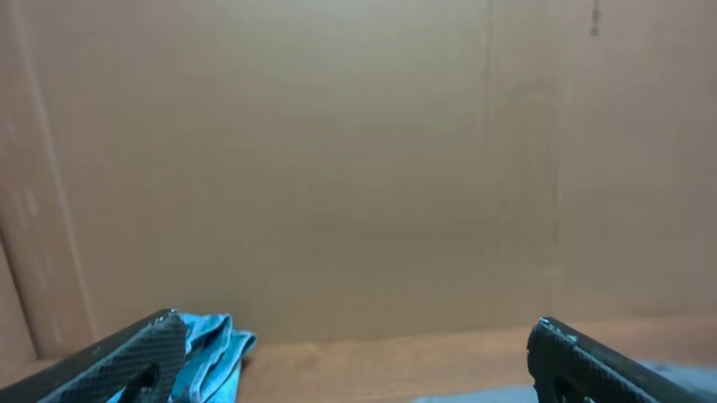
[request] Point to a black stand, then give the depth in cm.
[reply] Not in frame
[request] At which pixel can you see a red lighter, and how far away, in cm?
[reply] Can't see any red lighter
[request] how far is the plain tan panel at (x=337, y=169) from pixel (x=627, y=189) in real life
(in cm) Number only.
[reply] 50.8
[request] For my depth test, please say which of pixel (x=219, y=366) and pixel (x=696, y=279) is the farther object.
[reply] pixel (x=696, y=279)
